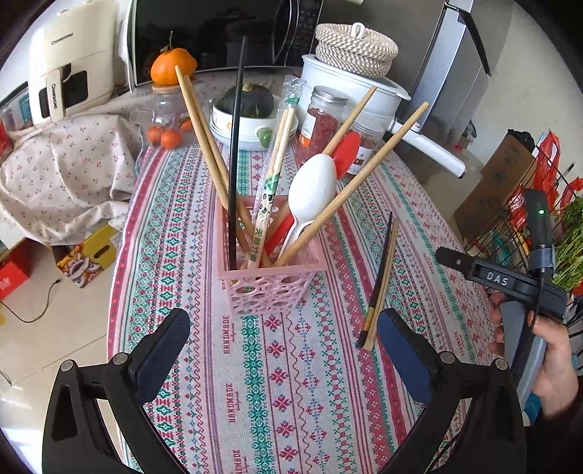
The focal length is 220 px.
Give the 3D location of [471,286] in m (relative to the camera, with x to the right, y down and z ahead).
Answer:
(0.335, 0.072, 0.294)

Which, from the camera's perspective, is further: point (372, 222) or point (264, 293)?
point (372, 222)

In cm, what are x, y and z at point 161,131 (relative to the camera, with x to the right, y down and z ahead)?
(-23.2, -21.4, 33.3)

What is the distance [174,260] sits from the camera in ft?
0.800

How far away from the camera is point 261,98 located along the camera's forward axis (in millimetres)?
334

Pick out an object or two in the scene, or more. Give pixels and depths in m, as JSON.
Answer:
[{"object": "pink basket", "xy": [270, 288], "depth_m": 0.179}]

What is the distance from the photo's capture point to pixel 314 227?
0.529ft

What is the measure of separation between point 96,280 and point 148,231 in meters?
0.448

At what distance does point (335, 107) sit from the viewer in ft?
0.954

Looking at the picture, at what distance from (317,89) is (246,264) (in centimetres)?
28.1

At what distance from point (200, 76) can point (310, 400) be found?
0.611m

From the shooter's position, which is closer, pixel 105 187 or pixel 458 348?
pixel 458 348

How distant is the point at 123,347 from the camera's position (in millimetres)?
171

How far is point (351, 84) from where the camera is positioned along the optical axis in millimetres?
303

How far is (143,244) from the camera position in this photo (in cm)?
24.3

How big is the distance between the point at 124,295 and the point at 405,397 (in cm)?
34.5

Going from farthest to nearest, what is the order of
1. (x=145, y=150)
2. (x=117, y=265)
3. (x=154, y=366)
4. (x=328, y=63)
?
1. (x=145, y=150)
2. (x=328, y=63)
3. (x=117, y=265)
4. (x=154, y=366)

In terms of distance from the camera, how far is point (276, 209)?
0.196m
